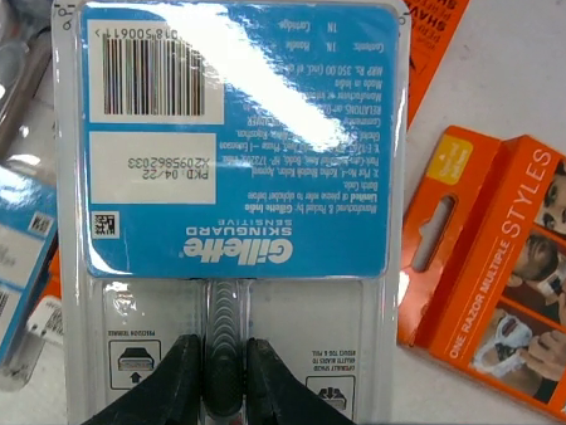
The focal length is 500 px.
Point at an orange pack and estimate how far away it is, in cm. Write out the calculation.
Position in the image: (517, 296)
Endpoints: (512, 395), (527, 136)
Apparent span = √((527 − 512)² + (395 − 136)²) = 259 px
Real span ≈ 10.6 cm
Depth = focal length × real span / apparent span = 500 × 10.6 / 259 = 20.5 cm
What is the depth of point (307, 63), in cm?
12.5
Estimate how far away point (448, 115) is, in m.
0.221
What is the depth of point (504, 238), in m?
0.199
